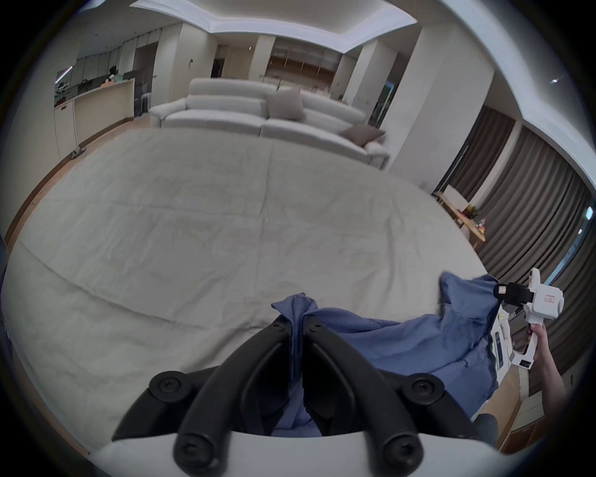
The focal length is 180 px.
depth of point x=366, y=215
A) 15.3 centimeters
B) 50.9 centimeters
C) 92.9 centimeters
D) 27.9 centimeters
B)
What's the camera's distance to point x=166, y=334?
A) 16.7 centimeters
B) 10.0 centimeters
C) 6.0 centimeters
A)
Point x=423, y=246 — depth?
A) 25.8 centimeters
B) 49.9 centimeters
B)
